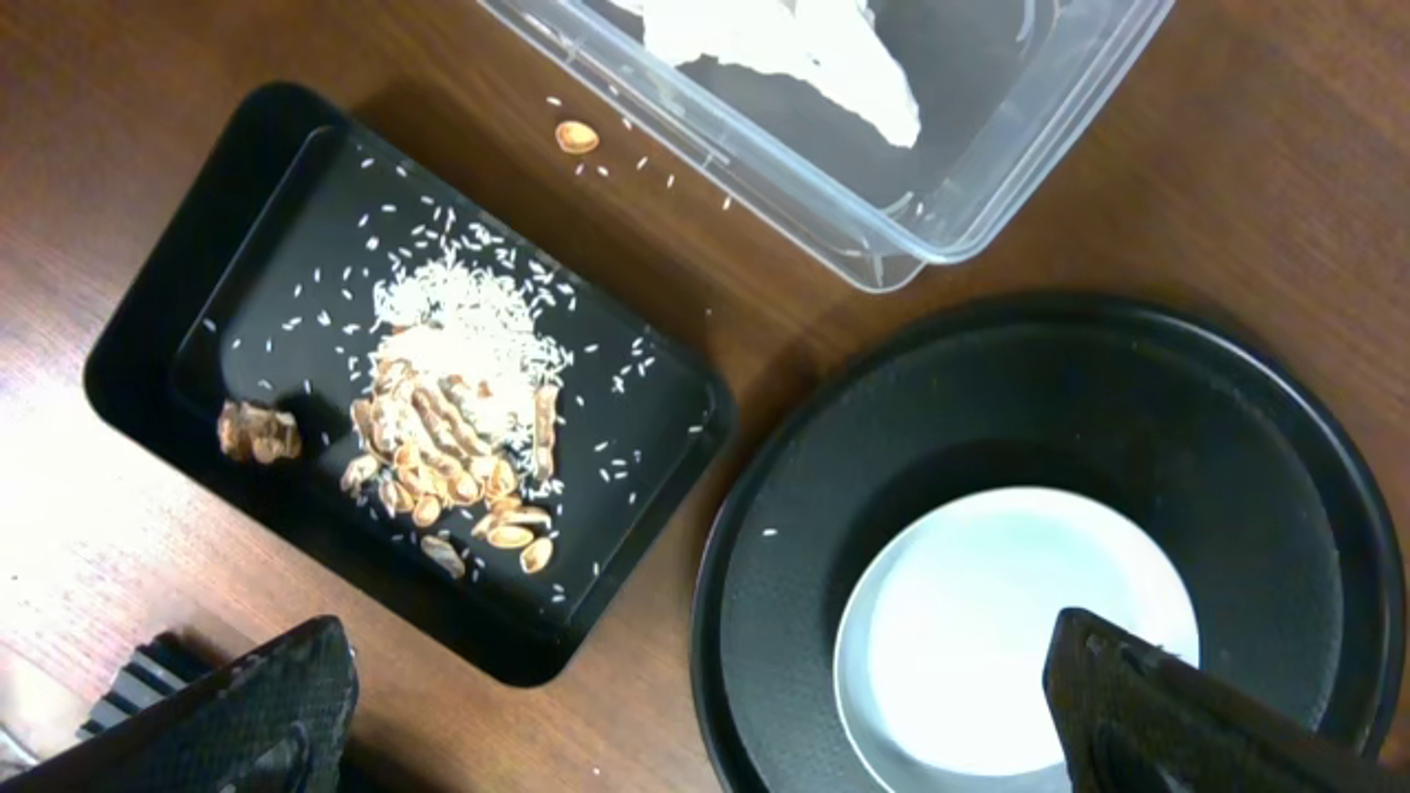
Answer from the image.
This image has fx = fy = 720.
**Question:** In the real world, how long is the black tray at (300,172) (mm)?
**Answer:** 273 mm

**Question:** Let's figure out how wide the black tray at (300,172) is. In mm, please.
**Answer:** 190 mm

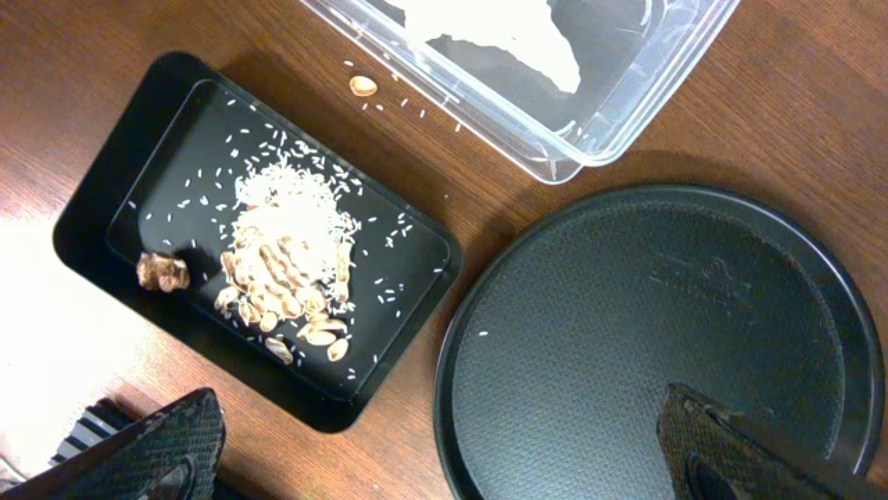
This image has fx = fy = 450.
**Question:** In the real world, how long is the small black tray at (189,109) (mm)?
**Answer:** 275 mm

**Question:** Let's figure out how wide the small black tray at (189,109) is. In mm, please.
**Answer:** 191 mm

